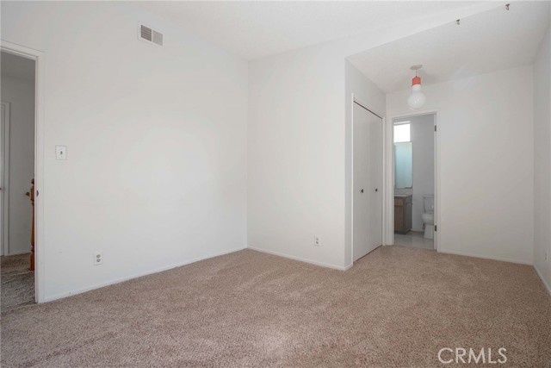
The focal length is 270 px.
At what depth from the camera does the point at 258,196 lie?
12.5 ft

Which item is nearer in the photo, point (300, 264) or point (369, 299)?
point (369, 299)

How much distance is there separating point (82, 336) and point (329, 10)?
327 centimetres

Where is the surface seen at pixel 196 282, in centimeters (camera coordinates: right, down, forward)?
(-77, 96, 261)

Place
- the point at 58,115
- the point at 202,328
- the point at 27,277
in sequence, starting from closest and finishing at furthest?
1. the point at 202,328
2. the point at 58,115
3. the point at 27,277

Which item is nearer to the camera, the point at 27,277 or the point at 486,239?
the point at 27,277

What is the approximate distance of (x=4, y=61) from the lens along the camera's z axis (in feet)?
10.2

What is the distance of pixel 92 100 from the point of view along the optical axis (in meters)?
2.38

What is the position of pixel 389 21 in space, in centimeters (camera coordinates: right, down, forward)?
(114, -162, 266)

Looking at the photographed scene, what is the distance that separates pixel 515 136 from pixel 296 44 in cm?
292

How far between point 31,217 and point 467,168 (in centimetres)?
614

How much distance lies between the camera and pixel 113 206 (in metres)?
2.53

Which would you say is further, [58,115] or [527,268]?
[527,268]

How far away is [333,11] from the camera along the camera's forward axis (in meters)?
2.56

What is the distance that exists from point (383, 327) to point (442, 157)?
2.91 metres

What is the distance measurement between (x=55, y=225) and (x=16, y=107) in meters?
2.69

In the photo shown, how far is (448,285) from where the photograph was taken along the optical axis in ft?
8.35

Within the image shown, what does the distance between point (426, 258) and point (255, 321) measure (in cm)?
261

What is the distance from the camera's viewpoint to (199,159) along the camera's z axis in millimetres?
3266

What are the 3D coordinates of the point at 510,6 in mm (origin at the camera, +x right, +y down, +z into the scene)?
(1932, -1455, 2188)

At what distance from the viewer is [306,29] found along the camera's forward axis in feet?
9.49

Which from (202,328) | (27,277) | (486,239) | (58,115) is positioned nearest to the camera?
(202,328)

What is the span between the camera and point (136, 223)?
270 centimetres
